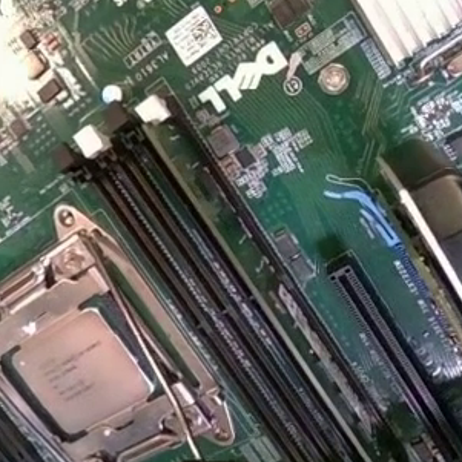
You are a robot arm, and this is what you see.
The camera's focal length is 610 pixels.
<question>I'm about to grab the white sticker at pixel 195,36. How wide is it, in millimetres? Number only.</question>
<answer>12</answer>
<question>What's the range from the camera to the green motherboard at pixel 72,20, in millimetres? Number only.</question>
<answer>180</answer>
